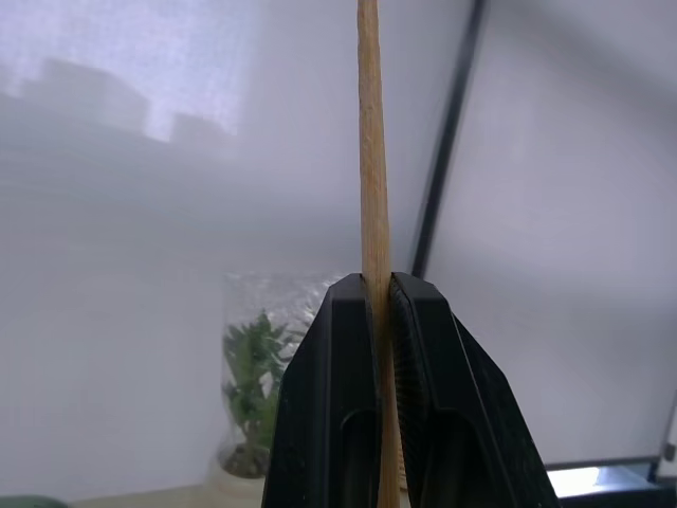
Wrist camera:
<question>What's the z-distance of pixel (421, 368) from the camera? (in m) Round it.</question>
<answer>Roughly 0.07 metres.</answer>
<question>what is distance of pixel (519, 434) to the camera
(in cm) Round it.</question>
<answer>I'd say 6 centimetres.</answer>
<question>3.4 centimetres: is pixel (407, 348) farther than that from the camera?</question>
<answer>yes</answer>
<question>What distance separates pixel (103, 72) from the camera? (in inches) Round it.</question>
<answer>About 20 inches from the camera.</answer>
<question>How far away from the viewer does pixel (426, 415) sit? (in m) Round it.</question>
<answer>Approximately 0.06 metres.</answer>
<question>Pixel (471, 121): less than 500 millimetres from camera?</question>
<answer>no</answer>
